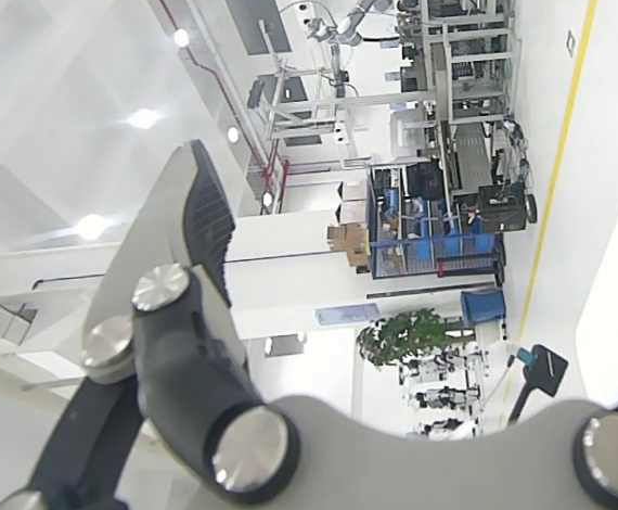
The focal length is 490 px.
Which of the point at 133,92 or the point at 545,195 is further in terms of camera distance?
the point at 133,92

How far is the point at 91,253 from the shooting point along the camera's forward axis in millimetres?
6048

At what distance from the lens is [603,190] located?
2.237m

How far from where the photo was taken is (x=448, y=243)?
5.722 meters

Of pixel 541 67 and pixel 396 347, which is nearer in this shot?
pixel 541 67

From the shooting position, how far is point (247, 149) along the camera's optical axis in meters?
6.834

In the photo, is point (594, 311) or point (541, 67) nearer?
point (594, 311)

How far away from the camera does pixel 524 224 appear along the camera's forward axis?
4.064m

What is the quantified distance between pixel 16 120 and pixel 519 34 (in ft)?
13.103

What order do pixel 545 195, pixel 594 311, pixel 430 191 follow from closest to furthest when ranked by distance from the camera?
pixel 594 311, pixel 545 195, pixel 430 191

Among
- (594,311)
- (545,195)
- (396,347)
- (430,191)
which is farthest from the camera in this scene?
(396,347)

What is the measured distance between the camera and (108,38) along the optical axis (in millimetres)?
4957

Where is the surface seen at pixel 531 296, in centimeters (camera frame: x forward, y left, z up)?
(449.5, -208.8, -41.9)

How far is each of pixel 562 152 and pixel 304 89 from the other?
3399 mm

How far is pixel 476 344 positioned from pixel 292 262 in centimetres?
246.8

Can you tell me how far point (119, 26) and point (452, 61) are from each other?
338.3 centimetres

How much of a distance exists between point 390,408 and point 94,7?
19.359 ft

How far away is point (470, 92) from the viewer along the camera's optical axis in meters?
4.129

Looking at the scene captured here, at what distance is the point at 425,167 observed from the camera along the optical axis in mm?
4850

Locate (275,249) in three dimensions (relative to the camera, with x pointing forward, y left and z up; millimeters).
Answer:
(6467, 348, 139)

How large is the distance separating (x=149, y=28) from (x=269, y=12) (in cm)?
126.8

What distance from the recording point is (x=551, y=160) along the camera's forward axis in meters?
3.128

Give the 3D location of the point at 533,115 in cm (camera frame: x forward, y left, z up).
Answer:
(344.8, -175.5, 105.4)
